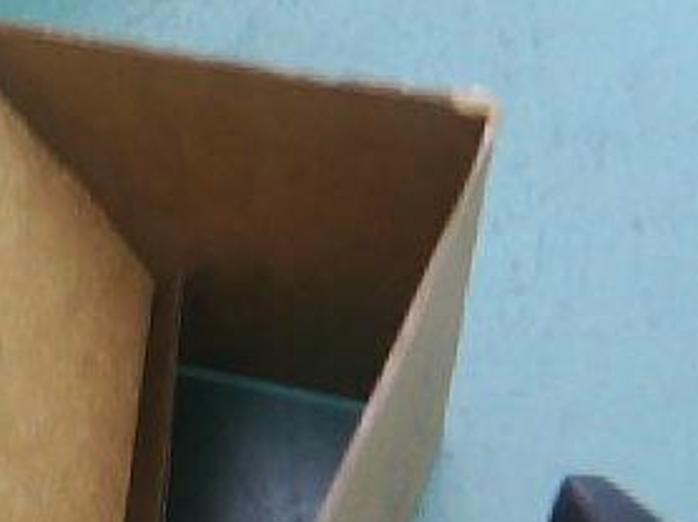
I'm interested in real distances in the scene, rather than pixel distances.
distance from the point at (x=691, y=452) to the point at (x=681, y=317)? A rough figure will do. 4 centimeters
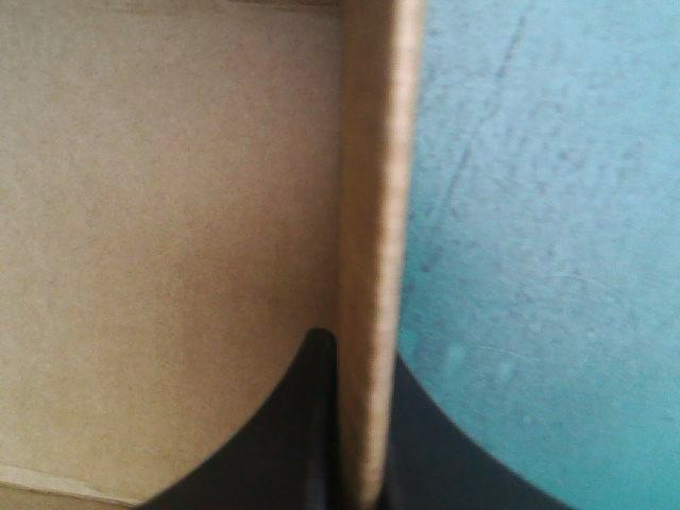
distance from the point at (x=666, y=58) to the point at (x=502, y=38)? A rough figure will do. 6 centimeters
